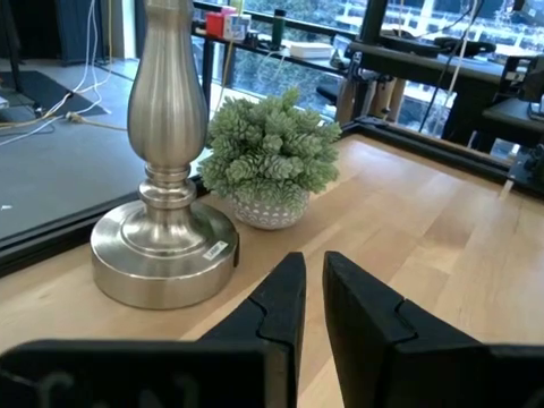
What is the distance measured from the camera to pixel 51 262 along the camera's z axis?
0.323 metres

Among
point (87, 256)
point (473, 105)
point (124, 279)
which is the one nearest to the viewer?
point (124, 279)

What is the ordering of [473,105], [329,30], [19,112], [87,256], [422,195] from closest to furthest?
[87,256] < [422,195] < [473,105] < [329,30] < [19,112]

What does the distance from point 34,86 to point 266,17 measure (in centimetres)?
250.5

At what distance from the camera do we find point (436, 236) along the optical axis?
18.16 inches

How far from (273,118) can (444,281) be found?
0.245 metres

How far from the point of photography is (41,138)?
8.800 ft

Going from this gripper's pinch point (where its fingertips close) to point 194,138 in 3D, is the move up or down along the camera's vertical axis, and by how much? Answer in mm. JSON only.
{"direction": "up", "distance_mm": 69}

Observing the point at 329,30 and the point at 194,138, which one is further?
the point at 329,30

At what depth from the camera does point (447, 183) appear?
63.2cm

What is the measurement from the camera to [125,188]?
7.362 ft

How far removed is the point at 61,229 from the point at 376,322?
0.349 metres

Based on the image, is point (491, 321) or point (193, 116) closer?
point (193, 116)

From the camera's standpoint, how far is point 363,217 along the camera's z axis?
476 millimetres

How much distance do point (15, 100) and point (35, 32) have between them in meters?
1.477

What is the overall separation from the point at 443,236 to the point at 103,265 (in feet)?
1.290

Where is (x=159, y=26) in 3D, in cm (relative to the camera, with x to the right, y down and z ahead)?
(-7.4, -11.7, 24.2)

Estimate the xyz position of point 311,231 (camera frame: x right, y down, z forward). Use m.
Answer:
(0.046, 0.032, 0.426)

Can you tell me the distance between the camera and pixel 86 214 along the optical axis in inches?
14.40

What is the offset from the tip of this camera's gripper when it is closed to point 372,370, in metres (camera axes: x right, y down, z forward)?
(0.006, 0.009, -0.045)

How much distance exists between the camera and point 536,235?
509 mm

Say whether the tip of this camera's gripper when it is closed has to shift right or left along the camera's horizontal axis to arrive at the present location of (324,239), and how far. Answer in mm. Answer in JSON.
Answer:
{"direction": "right", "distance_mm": 48}

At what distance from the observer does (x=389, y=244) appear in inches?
16.84

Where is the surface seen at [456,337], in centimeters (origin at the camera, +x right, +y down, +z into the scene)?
(3.1, 2.3, 6.1)

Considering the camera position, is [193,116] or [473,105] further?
[473,105]

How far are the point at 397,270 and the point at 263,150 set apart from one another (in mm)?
189

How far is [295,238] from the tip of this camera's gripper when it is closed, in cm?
30.1
